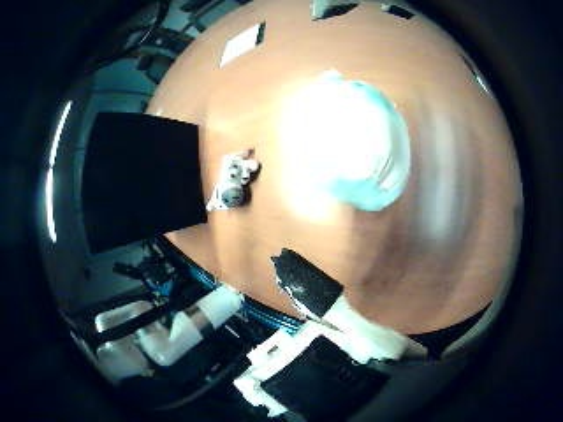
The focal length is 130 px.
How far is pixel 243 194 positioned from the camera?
0.732 ft

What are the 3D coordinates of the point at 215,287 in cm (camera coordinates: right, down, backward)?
(-24.6, 31.5, -43.6)

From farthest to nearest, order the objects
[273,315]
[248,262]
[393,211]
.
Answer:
[273,315]
[248,262]
[393,211]

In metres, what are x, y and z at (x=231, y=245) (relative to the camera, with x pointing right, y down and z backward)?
(-0.107, 0.087, -0.283)

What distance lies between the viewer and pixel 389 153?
0.224 ft

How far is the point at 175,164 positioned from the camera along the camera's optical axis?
243mm

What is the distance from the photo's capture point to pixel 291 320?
11.54 inches

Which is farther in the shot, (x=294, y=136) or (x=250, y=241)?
(x=250, y=241)

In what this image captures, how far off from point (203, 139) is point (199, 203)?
0.162m

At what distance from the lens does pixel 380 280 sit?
0.482ft

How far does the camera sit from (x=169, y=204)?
23.0 centimetres

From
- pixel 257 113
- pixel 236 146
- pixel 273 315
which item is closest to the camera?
pixel 257 113

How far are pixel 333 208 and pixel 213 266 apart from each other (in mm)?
355

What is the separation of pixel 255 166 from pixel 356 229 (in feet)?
0.577

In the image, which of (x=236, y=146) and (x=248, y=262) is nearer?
(x=236, y=146)

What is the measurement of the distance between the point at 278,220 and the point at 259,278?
0.468 ft

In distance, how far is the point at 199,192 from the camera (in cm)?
29.9

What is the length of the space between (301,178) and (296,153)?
0.123ft

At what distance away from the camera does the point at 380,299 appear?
147mm

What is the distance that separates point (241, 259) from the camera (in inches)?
10.78

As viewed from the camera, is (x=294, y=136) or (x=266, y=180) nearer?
(x=294, y=136)

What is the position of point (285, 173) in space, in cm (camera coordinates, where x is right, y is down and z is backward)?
(1.1, -5.1, -19.7)

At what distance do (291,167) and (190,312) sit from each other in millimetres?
421
